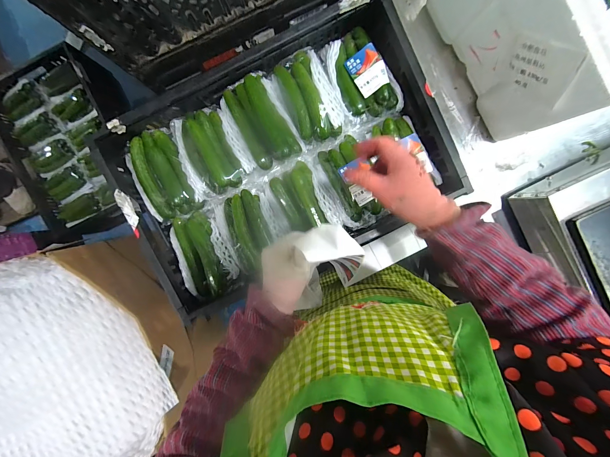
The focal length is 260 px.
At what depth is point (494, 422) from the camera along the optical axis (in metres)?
0.138

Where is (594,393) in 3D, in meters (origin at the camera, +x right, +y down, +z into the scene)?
(0.177, 0.101, 0.157)

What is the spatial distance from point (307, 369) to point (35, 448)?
0.979 metres

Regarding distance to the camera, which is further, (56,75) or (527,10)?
(56,75)

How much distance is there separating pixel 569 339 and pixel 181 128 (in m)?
0.640

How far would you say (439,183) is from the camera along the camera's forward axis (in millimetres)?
512

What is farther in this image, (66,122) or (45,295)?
(66,122)

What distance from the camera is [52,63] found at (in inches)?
38.51

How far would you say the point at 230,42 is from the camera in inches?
18.58

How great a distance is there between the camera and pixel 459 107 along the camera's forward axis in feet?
1.587

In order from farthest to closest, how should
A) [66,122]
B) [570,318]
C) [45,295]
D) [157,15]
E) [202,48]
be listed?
[66,122], [45,295], [202,48], [157,15], [570,318]

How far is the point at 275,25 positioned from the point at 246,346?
54.7 cm

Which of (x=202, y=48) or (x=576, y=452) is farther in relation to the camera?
(x=202, y=48)

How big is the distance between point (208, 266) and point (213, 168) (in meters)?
0.186

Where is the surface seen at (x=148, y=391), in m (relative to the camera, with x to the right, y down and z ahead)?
(-0.450, 0.469, 0.739)

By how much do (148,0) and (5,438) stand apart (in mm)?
1065

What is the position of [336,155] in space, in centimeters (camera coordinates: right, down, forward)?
(5.9, -13.7, 48.2)

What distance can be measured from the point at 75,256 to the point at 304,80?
31.45 inches

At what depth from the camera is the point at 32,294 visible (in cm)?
63.3

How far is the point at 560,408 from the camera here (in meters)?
0.162

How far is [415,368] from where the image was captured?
0.554ft

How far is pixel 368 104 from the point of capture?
48.8 cm

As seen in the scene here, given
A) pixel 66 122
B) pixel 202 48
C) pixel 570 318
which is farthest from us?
pixel 66 122
